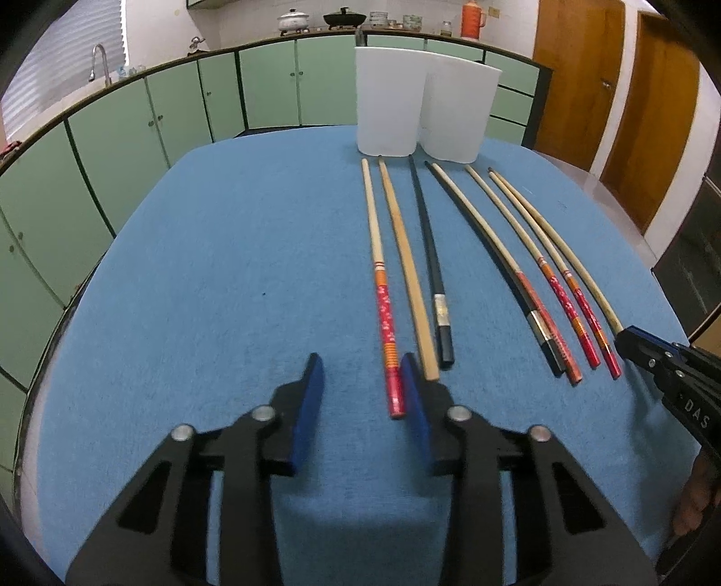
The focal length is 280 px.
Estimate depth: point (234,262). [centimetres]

Approximately 17.2 centimetres.

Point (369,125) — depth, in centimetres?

Approximately 24.6 centimetres.

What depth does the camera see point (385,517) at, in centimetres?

Approximately 8.4 centimetres.

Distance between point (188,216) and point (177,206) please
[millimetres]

Approximately 36 millimetres.

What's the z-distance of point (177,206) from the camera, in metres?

Approximately 0.224 metres.

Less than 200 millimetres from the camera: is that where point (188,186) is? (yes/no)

No.

